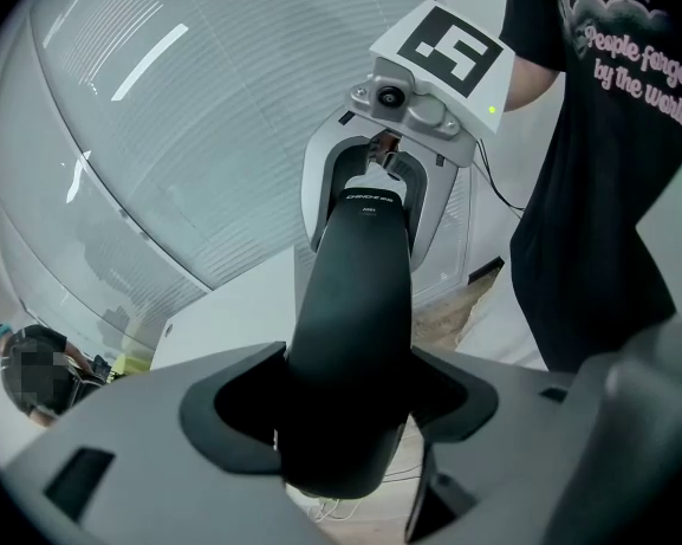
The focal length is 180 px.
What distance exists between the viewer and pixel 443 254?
0.719 m

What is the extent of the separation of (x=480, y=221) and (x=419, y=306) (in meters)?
0.539

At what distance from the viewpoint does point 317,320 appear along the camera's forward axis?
0.099 m

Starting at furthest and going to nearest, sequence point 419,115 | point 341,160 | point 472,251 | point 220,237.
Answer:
point 472,251
point 220,237
point 341,160
point 419,115

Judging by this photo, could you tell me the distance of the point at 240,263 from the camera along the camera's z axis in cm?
55.7

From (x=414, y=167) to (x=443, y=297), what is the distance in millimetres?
969

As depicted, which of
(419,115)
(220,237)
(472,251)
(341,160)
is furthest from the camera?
(472,251)

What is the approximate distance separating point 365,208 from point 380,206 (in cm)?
1.2

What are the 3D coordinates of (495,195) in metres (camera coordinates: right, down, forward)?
(0.600, -0.289, 0.520)

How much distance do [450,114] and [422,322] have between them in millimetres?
963

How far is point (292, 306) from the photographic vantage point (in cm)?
39.4

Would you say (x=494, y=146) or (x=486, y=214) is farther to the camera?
(x=486, y=214)

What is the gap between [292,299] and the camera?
407 mm

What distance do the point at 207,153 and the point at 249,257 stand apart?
331 mm

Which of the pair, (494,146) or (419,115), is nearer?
(419,115)

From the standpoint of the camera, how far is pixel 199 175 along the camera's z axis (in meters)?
0.347

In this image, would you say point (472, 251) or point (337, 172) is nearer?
point (337, 172)

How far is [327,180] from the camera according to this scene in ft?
0.381

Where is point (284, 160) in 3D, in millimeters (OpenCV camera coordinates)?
(-139, -272, 375)

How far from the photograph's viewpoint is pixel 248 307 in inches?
18.16

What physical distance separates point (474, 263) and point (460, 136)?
2.917 ft

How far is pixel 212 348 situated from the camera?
429mm

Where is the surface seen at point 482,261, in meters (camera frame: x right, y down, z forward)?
(0.731, -0.046, 0.773)
